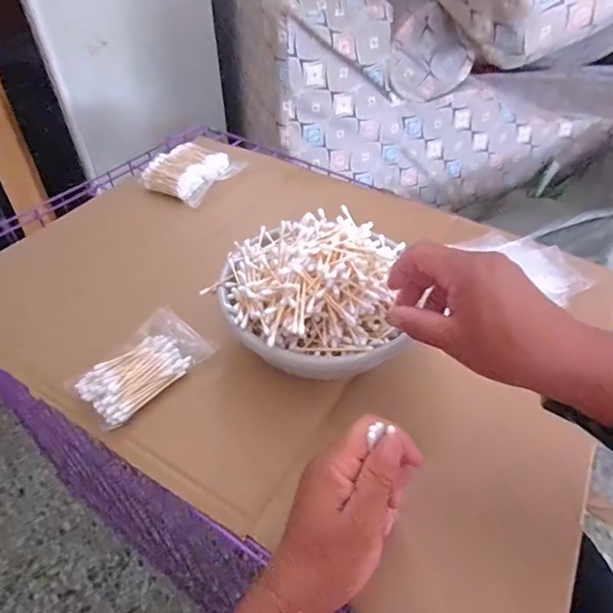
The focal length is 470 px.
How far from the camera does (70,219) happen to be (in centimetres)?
62.4

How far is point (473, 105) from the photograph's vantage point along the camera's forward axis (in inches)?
34.74

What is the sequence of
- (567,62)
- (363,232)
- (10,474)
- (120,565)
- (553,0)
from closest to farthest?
1. (363,232)
2. (553,0)
3. (120,565)
4. (10,474)
5. (567,62)

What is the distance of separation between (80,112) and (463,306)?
0.961 metres

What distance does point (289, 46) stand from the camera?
712 millimetres

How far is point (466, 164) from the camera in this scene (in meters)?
0.970

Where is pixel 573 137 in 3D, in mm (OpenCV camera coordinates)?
(584, -370, 1018)

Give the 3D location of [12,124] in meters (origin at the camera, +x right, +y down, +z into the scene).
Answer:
(-0.644, -0.399, 1.021)

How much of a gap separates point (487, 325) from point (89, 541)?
2.869ft

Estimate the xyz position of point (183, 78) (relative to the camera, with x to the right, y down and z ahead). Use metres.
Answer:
(-0.260, -0.484, 0.987)

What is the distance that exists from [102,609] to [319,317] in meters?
0.735

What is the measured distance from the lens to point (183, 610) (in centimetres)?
79.2

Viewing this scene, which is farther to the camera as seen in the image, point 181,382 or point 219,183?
point 219,183

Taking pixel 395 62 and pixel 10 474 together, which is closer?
pixel 395 62

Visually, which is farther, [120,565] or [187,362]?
[120,565]

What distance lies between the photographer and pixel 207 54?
965 mm

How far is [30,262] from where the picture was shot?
0.572 meters

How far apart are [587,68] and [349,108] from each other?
81.2 cm

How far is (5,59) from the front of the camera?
96.5 centimetres

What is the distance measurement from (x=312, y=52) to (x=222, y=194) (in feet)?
0.924

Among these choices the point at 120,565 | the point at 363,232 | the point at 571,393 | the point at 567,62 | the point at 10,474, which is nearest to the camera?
the point at 571,393

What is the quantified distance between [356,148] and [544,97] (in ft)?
1.677

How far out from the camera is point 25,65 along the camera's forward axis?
3.239 feet
